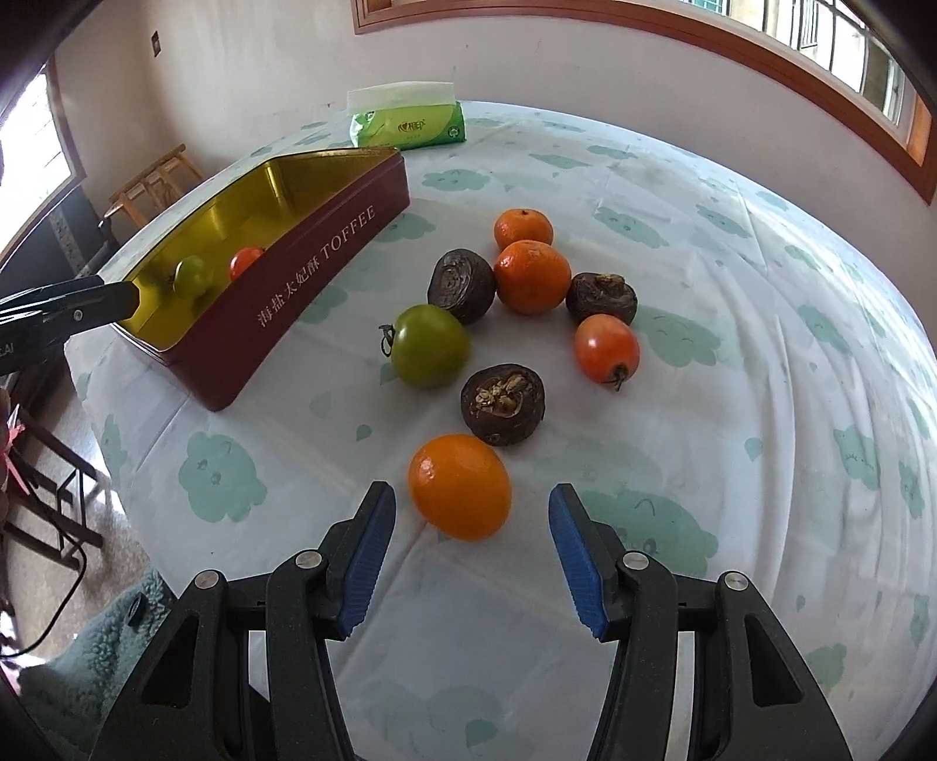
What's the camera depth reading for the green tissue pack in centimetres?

Around 32.0 centimetres

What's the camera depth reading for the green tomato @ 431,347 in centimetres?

Around 14.8 centimetres

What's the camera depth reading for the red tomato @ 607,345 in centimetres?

Around 14.8 centimetres

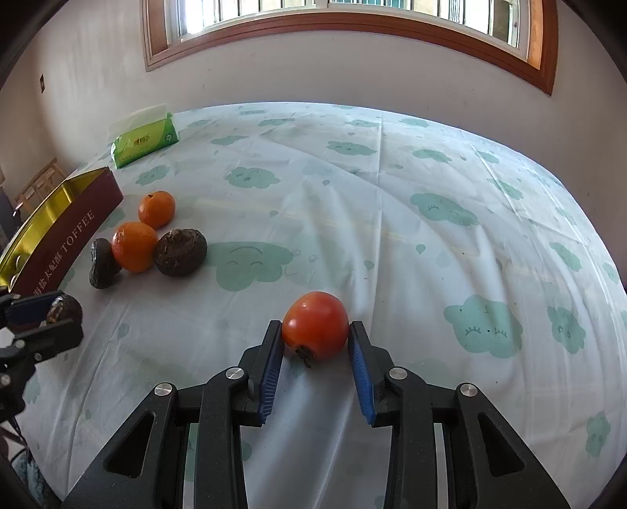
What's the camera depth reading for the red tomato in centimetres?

Around 10.2 centimetres

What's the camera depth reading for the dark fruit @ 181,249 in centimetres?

Around 14.4 centimetres

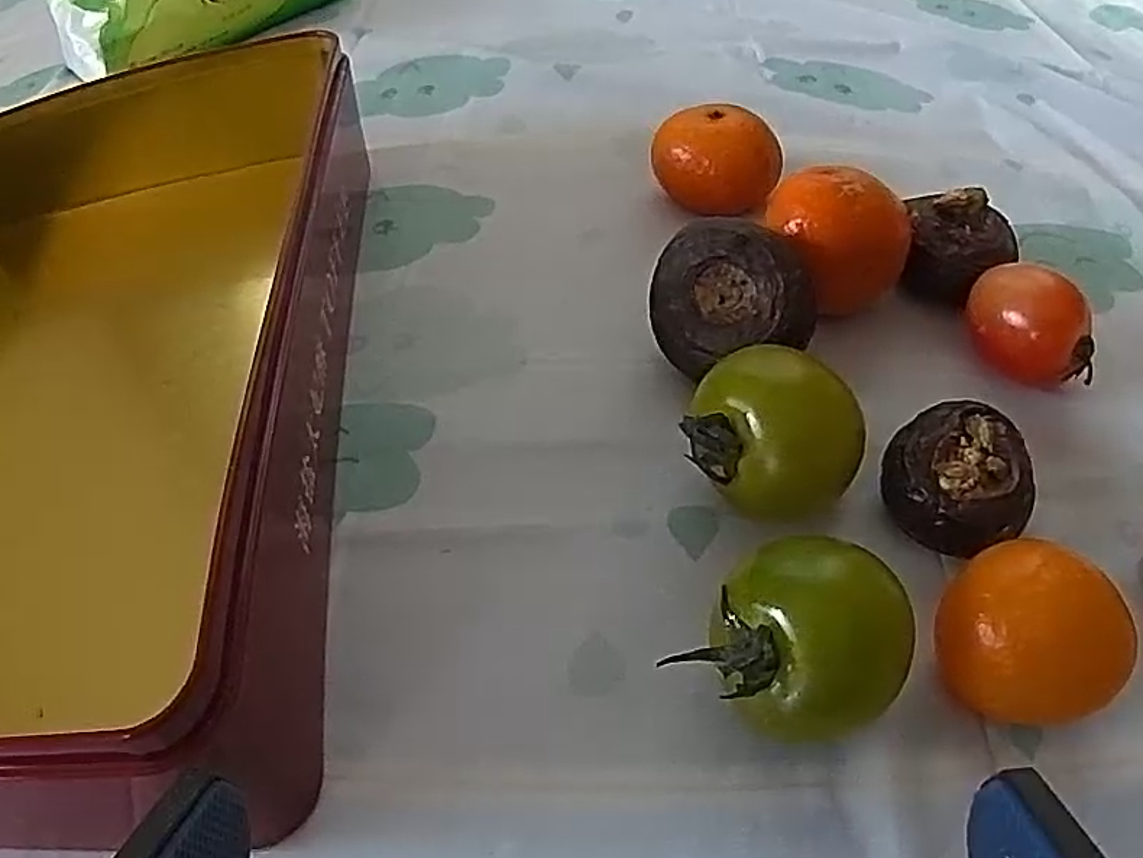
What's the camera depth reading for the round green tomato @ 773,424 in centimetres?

Around 17.0 centimetres

